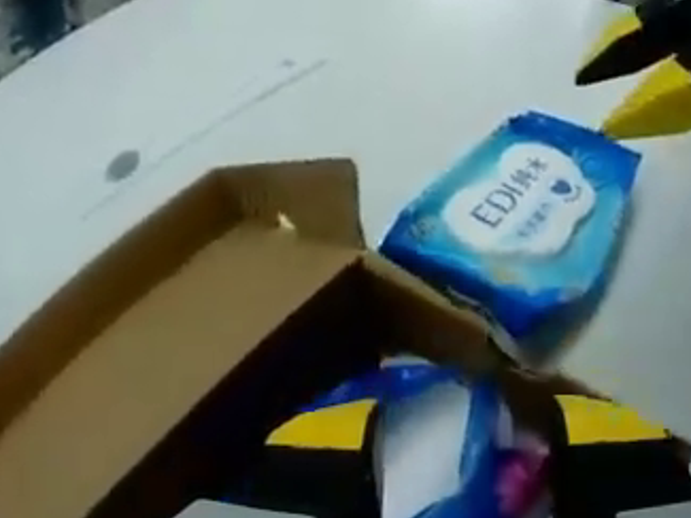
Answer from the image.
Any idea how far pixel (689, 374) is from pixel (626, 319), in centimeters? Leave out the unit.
5.6
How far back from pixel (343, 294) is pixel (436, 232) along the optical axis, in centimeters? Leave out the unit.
6.3
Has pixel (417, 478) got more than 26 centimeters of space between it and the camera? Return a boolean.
False
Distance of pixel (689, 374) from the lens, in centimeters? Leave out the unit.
20.5
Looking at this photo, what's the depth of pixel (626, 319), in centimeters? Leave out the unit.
23.7
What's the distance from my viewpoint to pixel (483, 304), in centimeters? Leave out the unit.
21.8
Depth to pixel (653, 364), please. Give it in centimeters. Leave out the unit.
21.5
